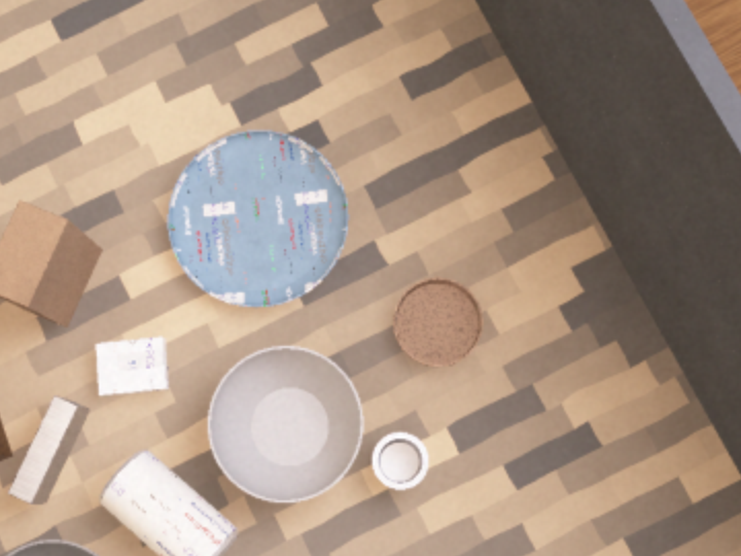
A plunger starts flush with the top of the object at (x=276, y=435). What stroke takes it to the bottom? 5.6 centimeters
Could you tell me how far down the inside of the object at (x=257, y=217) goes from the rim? 1.6 centimeters
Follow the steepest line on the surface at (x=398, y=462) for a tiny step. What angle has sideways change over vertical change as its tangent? 90°
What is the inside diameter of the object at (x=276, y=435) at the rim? 14.0 centimeters
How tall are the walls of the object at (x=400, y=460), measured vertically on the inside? 4.2 centimeters
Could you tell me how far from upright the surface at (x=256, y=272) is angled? 90°
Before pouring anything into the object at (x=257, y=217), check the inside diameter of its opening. 17.7 centimeters
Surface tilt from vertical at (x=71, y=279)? 0°
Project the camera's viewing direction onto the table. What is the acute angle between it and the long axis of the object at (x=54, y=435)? 26°
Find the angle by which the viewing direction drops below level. 80°
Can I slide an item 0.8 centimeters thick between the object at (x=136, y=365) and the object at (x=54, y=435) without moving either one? yes
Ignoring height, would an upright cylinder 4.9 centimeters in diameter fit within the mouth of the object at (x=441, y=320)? yes
